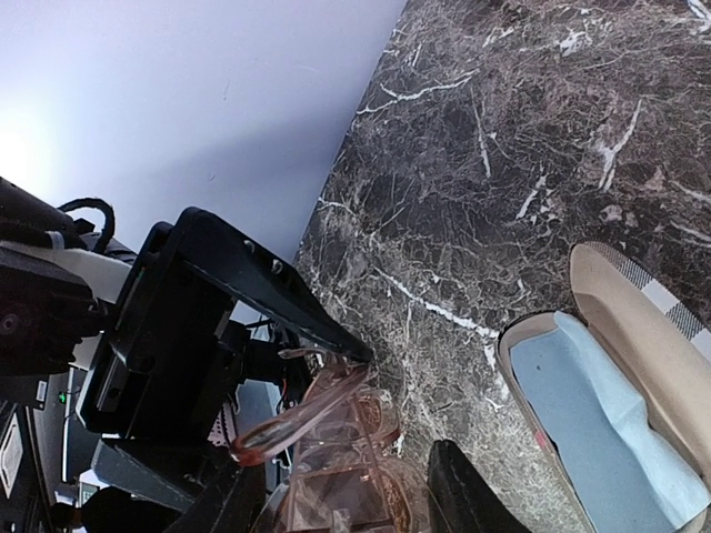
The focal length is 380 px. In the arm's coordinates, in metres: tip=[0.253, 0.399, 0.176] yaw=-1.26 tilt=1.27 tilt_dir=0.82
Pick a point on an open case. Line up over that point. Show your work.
Open case: at (611, 378)
Going straight down, the gripper lands at: (560, 443)
Gap right in the picture: about 0.024 m
Gap up in the picture: about 0.028 m
Picture right, in the arm's axes = (cos(yaw), sin(yaw)) = (cos(-1.26), sin(-1.26)) = (0.306, -0.952)
Picture up, in the arm's axes = (-sin(yaw), cos(yaw)) = (0.952, 0.306)
Move = gap right * picture right + gap up * picture up = 0.024 * (0.306, -0.952) + 0.028 * (0.952, 0.306) = (0.034, -0.014) m
Target = tip + move = (0.253, 0.399) + (0.034, -0.014) = (0.287, 0.385) m
Length of the move = sqrt(0.034^2 + (-0.014)^2) = 0.037 m
Lined up to begin with (within 0.02 m)? 0.037 >= 0.02, so no
